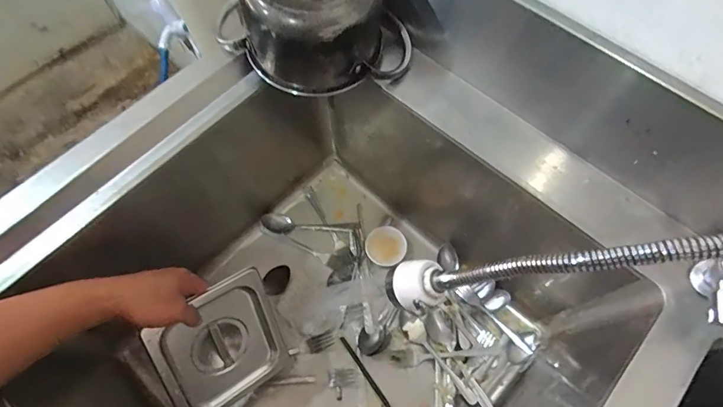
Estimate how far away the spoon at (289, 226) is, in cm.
75.3
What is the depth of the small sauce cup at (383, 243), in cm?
73.9
